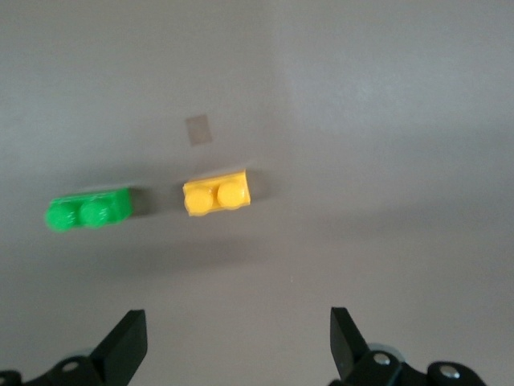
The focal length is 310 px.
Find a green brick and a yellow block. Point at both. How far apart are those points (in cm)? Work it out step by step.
Green brick: at (97, 209), depth ≈ 29.7 cm
Yellow block: at (223, 192), depth ≈ 29.5 cm
Difference in the image plane ≈ 12.3 cm
Depth difference = 29.7 - 29.5 = 0.2 cm
Distance = sqrt(difference in the image plane^2 + depth difference^2) = sqrt(12.3^2 + 0.2^2) = 12.3 cm
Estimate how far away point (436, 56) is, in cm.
32.6
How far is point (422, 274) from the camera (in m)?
0.377
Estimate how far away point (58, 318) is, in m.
0.370
